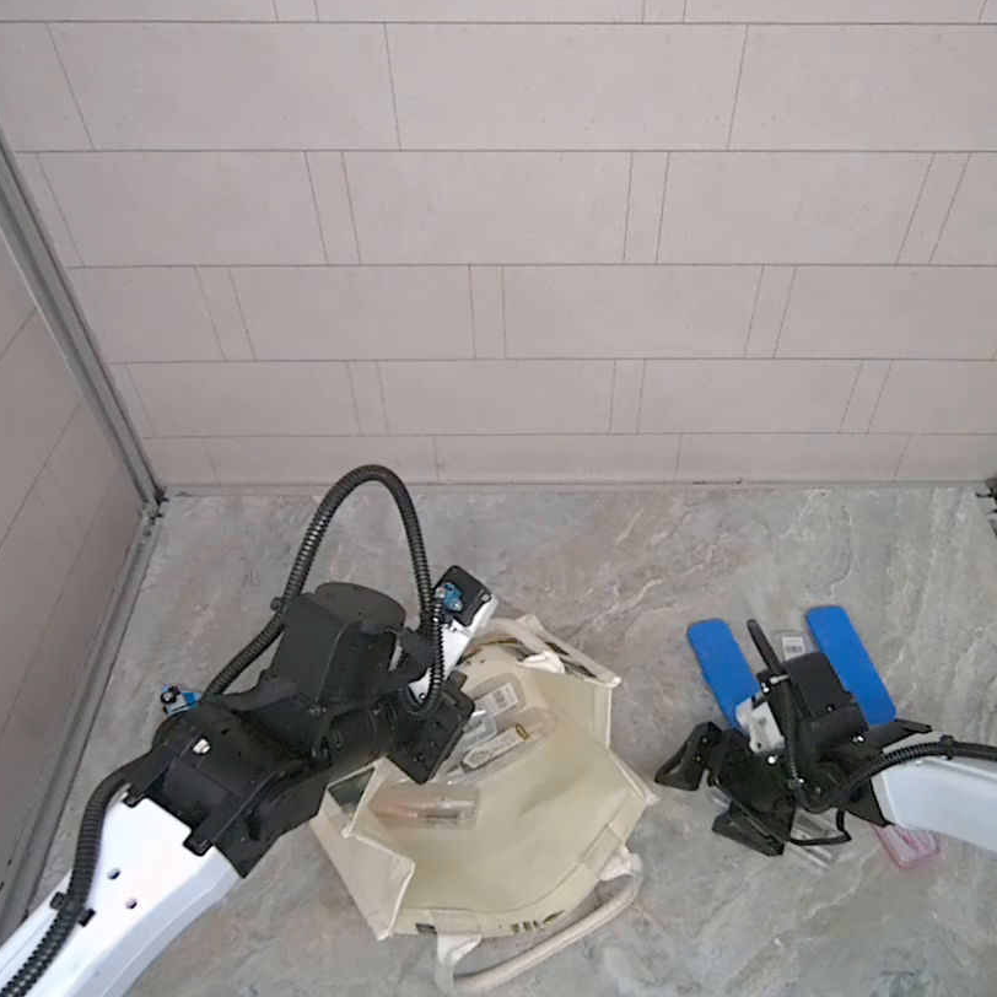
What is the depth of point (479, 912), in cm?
73.9
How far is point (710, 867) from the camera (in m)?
0.886
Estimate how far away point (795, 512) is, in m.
1.193
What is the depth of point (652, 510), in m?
1.195
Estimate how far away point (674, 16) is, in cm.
81.9
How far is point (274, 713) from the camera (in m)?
0.518
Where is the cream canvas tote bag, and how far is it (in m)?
(518, 852), 0.832 m
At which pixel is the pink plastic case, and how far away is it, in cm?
(903, 845), 88.1 cm
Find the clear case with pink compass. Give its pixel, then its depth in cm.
(399, 807), 88.2 cm
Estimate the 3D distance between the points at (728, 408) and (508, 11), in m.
0.529
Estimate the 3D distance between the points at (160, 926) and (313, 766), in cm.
10.7
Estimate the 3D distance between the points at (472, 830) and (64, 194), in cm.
76.8
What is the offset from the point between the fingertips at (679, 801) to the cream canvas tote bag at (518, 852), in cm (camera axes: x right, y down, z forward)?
-15.8, 2.9, -6.9
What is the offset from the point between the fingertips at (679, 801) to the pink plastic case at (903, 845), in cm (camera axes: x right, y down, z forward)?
21.5, 3.8, -2.0
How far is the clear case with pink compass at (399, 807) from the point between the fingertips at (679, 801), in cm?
27.7
